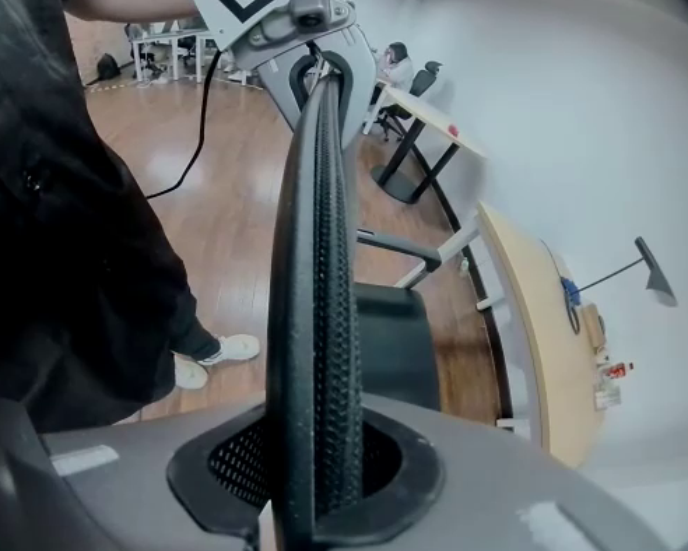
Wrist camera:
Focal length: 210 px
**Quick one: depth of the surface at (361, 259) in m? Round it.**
1.4 m

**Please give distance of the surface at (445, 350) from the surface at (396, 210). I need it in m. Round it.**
1.2 m

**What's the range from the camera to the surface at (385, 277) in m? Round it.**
1.4 m

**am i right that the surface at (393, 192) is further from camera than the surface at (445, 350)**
Yes

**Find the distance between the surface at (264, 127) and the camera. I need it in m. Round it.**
1.8 m

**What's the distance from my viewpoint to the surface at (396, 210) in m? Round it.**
1.9 m

